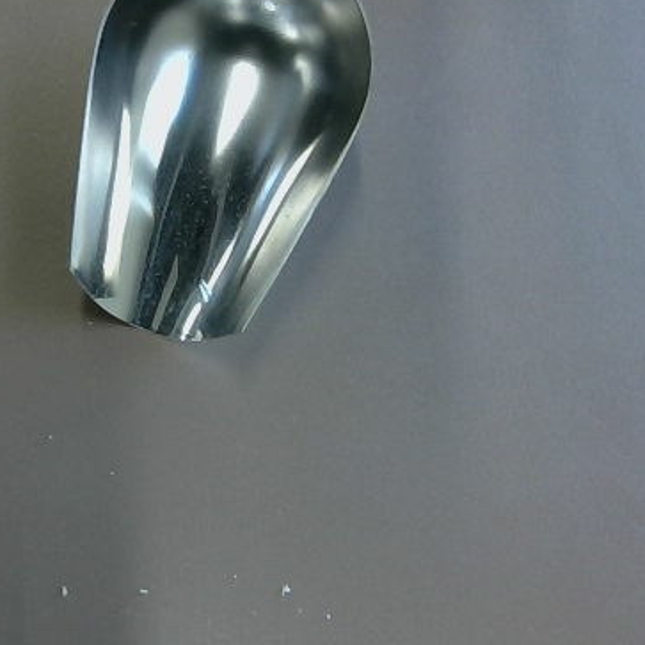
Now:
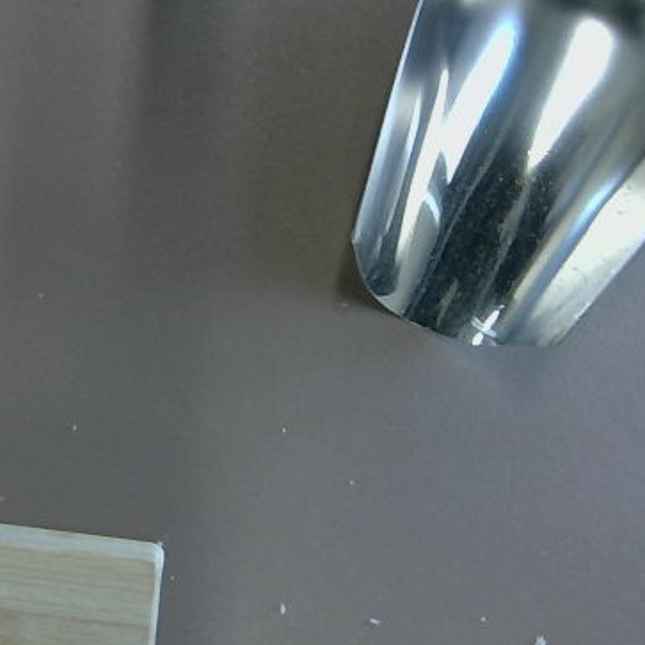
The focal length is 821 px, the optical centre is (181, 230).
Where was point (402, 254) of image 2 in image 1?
[116, 272]
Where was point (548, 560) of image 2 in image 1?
[285, 517]
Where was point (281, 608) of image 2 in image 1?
[63, 591]
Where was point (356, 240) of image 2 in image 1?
[75, 265]
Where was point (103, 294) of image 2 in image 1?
out of view
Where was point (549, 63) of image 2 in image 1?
[213, 102]
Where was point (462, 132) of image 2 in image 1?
[148, 166]
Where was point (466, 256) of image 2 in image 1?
[170, 263]
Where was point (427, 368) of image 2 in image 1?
[164, 366]
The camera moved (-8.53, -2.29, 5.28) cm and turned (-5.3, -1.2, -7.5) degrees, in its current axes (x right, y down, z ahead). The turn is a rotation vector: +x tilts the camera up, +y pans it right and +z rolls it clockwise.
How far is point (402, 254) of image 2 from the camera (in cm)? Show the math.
Match in image 1: (116, 272)
Lens distortion: small
Without the rotation = (116, 272) rotated by (5.3, 1.2, 7.5) degrees = (133, 188)
Parallax in x = 133 - 402 = -269 px
Pixels from centre = 133 - 181 = -48 px
Depth = (focal length * move right - pixels from centre * move ahead) / parallax = (821 * (-8.53) - (-48) * 5.28) / (-269) = (-7003.13 - (-253.44)) / (-269) = -6749.69 / (-269) = 25.1 cm
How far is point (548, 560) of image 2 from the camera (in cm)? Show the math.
Match in image 1: (285, 517)
Lens distortion: small
Without the rotation = (285, 517) rotated by (5.3, 1.2, 7.5) degrees = (267, 447)
Parallax in x = 267 - 548 = -281 px
Pixels from centre = 267 - 181 = 86 px
Depth = (focal length * move right - pixels from centre * move ahead) / parallax = (821 * (-8.53) - 86 * 5.28) / (-281) = (-7003.13 - 454.08) / (-281) = -7457.21 / (-281) = 26.5 cm
